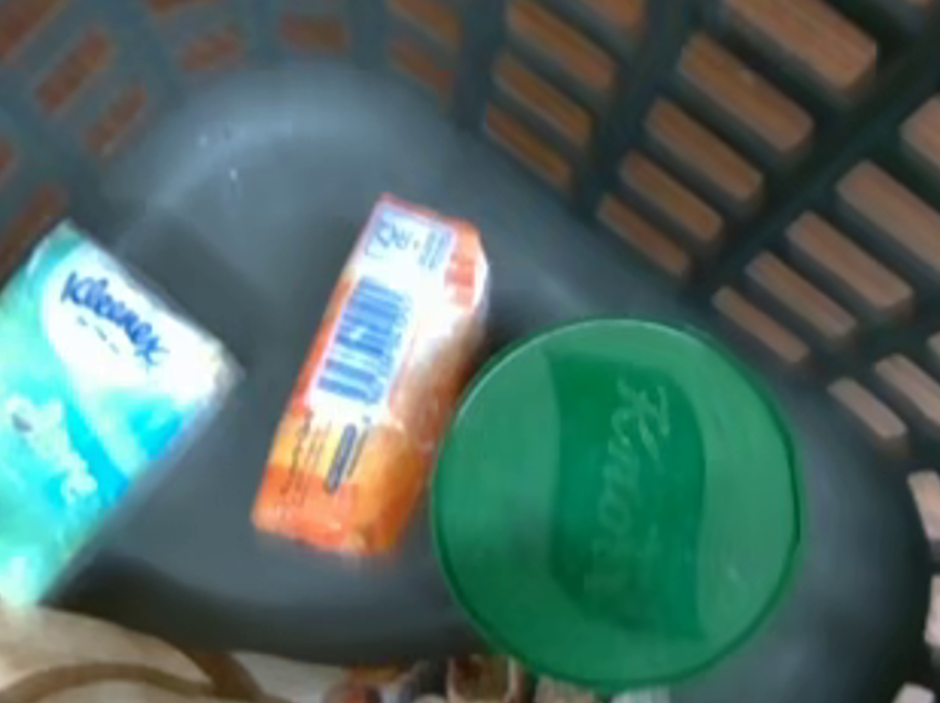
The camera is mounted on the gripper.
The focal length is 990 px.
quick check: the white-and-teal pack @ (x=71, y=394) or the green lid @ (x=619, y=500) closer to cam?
The green lid is nearer.

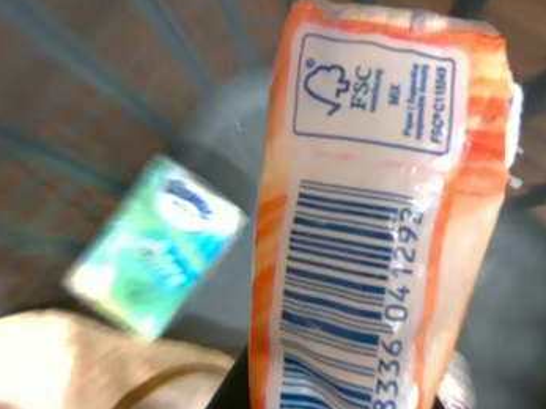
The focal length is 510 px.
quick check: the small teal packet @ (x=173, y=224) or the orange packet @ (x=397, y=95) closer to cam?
The orange packet is nearer.

